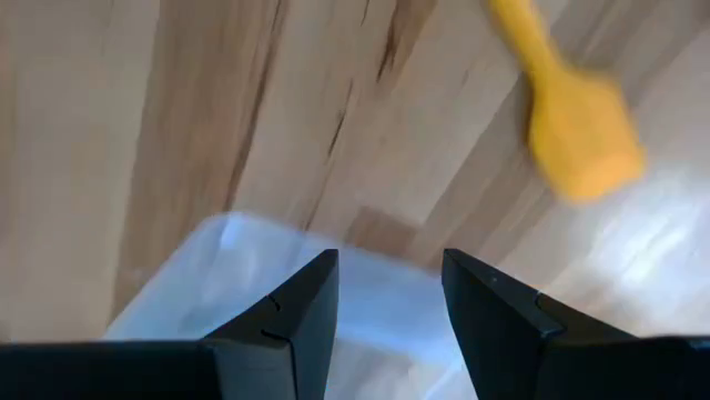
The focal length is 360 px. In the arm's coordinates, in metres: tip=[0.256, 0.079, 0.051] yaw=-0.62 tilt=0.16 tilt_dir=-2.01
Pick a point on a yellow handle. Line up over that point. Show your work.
Yellow handle: pixel (528, 39)
Spot straight below the gripper: (380, 172)
Error right in the picture ~ 0.053 m
Error up in the picture ~ 0.057 m
Picture right, in the arm's axes = (cos(yaw), sin(yaw)) = (cos(-0.62), sin(-0.62)) = (0.814, -0.581)
Picture up, in the arm's axes = (-sin(yaw), cos(yaw)) = (0.581, 0.814)
Move = error right * picture right + error up * picture up = 0.053 * (0.814, -0.581) + 0.057 * (0.581, 0.814) = (0.076, 0.016) m
Target = tip + move = (0.256, 0.079) + (0.076, 0.016) = (0.332, 0.095) m
Distance to move = sqrt(0.076**2 + 0.016**2) = 0.078 m
Lined up already (within 0.02 m)? 0.078 >= 0.02, so no
